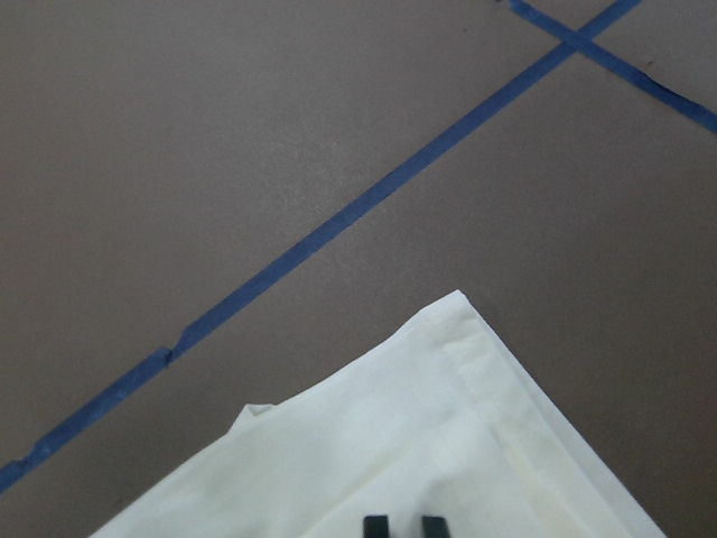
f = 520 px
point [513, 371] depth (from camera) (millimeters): 207
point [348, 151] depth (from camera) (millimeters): 273
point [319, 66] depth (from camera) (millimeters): 306
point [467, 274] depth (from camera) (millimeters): 231
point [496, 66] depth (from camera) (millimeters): 283
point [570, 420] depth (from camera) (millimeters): 197
